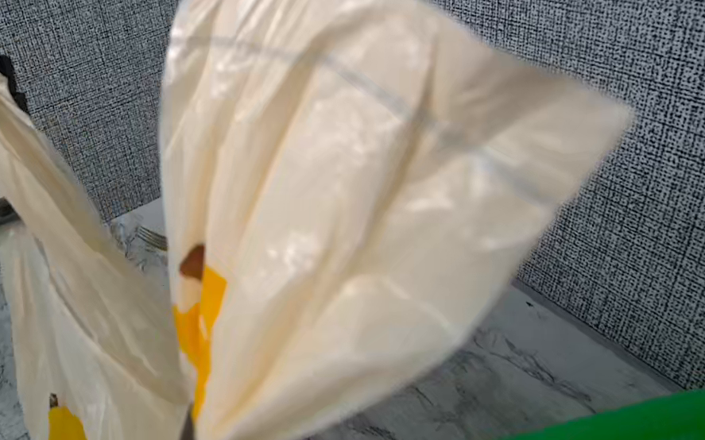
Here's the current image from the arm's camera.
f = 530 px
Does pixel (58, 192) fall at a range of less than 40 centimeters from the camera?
yes
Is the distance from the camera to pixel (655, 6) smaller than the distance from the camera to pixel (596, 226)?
yes
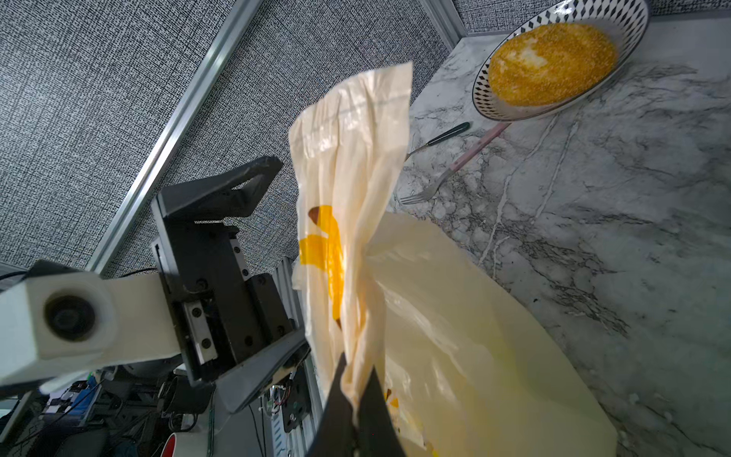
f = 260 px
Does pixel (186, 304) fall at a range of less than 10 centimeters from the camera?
no
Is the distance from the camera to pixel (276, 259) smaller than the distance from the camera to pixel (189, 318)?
no
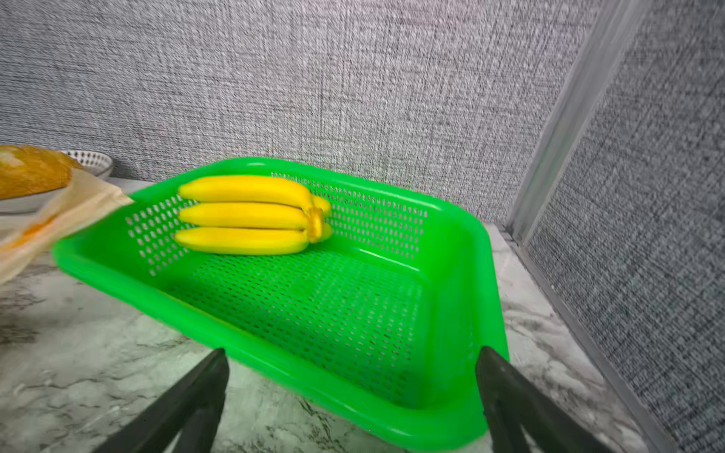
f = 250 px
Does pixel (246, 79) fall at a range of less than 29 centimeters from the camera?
no
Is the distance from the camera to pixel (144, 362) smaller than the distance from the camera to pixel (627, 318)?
yes
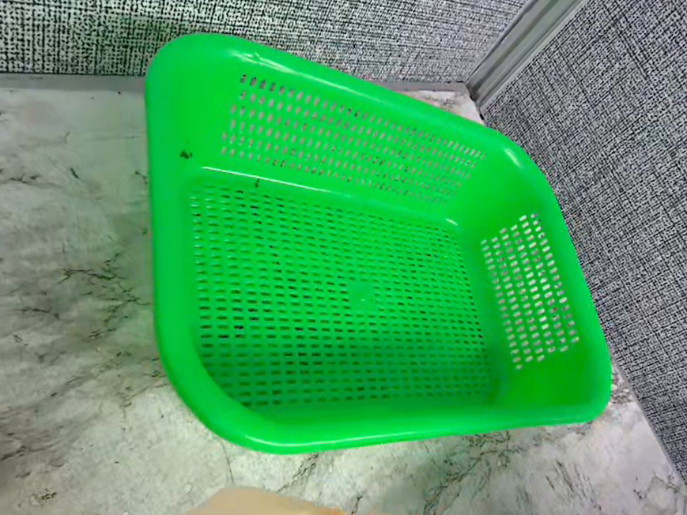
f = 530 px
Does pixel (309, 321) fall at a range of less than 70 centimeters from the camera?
yes
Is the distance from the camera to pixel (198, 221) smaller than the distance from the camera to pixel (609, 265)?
yes
